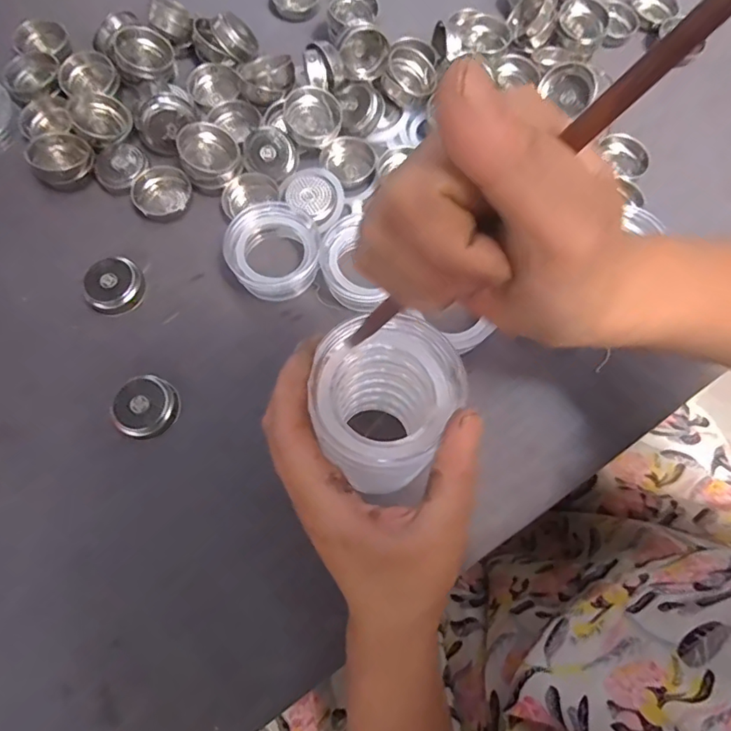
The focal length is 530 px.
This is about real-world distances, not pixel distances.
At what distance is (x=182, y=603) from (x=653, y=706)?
0.847ft

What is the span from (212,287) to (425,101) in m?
0.23

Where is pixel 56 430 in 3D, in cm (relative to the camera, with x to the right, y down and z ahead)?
(-21.2, 4.5, 36.4)

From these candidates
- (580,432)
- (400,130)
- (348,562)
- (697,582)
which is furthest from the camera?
(400,130)

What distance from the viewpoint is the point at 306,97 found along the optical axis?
1.376ft

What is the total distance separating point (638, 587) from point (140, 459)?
0.33m

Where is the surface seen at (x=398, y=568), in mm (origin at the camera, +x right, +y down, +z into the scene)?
(13, 82, 213)

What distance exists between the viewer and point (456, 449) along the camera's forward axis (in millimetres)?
215

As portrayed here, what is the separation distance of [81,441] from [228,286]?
0.15m

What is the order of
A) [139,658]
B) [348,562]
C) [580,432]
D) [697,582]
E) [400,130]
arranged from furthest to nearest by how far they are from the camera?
[400,130]
[580,432]
[139,658]
[697,582]
[348,562]

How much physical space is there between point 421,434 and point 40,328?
1.016 feet

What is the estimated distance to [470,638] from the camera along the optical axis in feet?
1.43

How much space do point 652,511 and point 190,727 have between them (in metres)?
0.37

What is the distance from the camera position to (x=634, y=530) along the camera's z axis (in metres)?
0.41

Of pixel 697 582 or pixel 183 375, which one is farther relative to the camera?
pixel 183 375

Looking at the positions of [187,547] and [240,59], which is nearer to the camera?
[187,547]

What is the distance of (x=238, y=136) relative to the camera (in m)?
0.45

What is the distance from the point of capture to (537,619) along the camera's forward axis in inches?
15.26

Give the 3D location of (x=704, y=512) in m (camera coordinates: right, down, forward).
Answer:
(0.267, 0.116, 0.418)

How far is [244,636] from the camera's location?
12.33 inches

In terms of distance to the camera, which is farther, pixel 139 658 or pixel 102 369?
pixel 102 369

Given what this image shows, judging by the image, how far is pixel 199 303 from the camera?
39.6cm

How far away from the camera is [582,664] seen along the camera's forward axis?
11.89 inches
